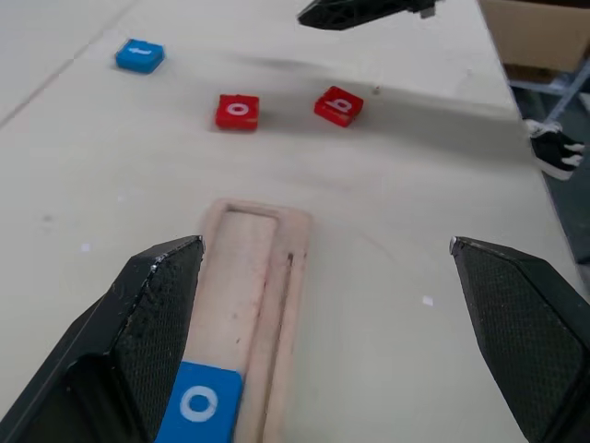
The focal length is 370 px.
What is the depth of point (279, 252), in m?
0.202
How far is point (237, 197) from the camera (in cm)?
22.4
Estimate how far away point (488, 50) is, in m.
0.397
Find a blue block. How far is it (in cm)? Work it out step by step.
Location: (140, 55)
Endpoints: (118, 51), (160, 61)
Span in pixels = √((160 − 118)² + (61 − 51)²) = 43 px
Physical span ≈ 3.4 cm
Depth = focal length × physical span ÷ span in pixels = 370 × 3.4 ÷ 43 = 29.3 cm
